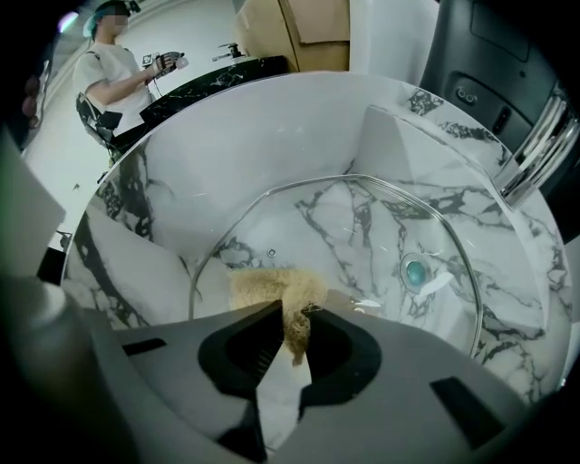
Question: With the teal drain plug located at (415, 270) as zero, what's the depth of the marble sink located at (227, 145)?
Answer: -5.1 cm

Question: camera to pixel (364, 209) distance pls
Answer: 20.4 cm

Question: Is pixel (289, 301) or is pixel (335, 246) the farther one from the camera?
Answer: pixel (335, 246)

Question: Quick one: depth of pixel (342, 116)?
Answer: 12.8 cm

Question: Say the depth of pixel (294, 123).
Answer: 11.5 cm

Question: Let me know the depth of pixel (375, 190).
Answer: 20.9 cm

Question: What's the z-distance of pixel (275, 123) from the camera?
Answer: 10.6 cm

